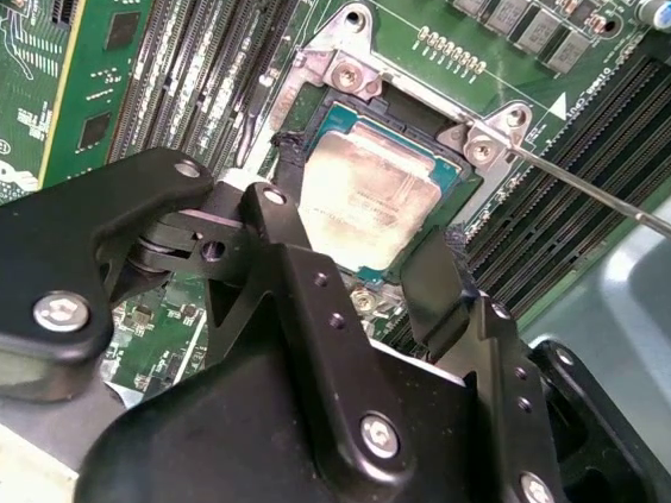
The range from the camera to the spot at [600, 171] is 15.1 centimeters.
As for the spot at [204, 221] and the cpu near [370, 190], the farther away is the cpu near [370, 190].
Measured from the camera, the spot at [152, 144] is 14.5 centimeters away.
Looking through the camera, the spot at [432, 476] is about 7.1 centimeters away.
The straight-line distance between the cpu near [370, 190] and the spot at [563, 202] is 6.6 centimeters.
